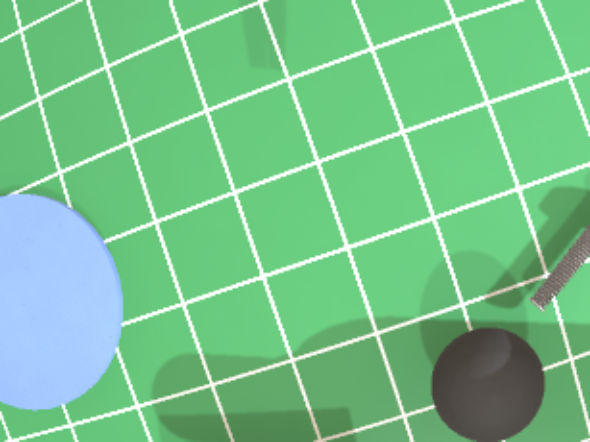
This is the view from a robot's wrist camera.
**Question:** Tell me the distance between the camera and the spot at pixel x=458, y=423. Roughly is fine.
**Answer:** approx. 21 centimeters

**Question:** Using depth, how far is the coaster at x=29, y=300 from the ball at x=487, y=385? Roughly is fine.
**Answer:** approx. 18 centimeters

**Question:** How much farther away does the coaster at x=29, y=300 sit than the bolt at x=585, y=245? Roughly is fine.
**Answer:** approx. 4 centimeters

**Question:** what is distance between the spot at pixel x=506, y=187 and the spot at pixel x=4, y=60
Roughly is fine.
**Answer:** approx. 21 centimeters

